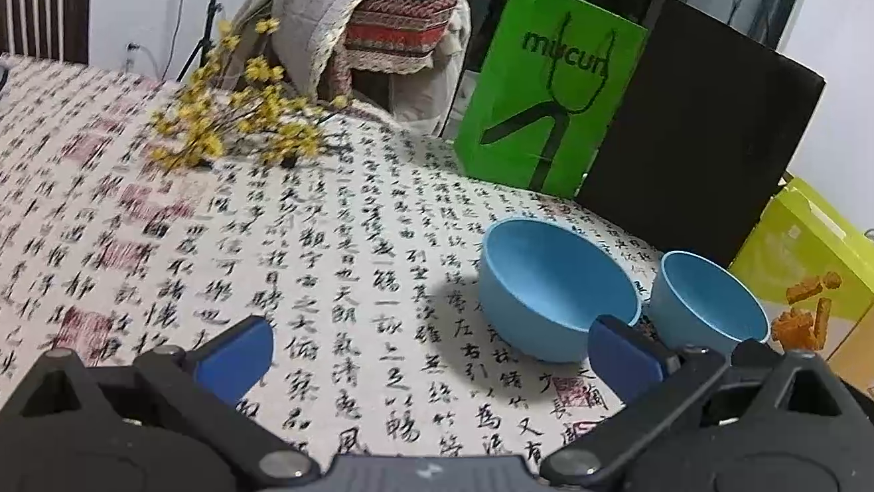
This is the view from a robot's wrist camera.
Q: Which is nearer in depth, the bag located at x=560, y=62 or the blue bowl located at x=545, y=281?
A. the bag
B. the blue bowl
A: B
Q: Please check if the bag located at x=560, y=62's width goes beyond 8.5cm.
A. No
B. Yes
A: B
